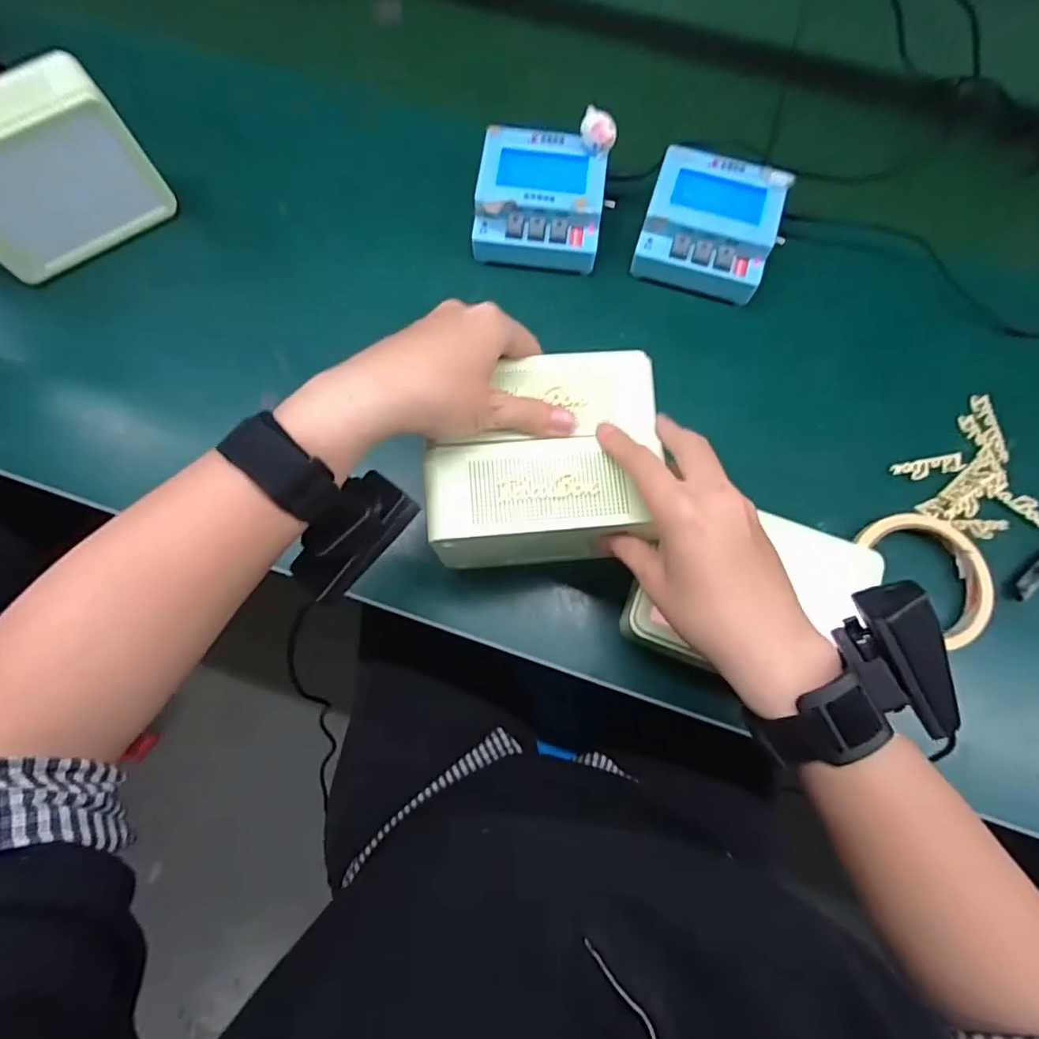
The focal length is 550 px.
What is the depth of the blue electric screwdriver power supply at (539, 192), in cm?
46.3
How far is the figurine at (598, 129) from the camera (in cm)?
44.0
